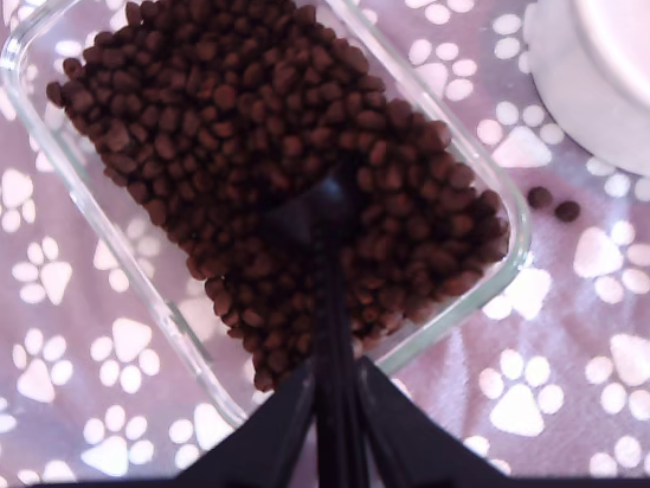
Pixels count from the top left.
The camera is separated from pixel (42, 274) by 25.5 centimetres.
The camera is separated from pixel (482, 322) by 21.9 centimetres.
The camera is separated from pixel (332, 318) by 12.6 centimetres.
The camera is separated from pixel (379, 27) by 24.7 centimetres.
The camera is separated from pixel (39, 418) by 24.1 centimetres.
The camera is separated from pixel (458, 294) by 16.5 centimetres.
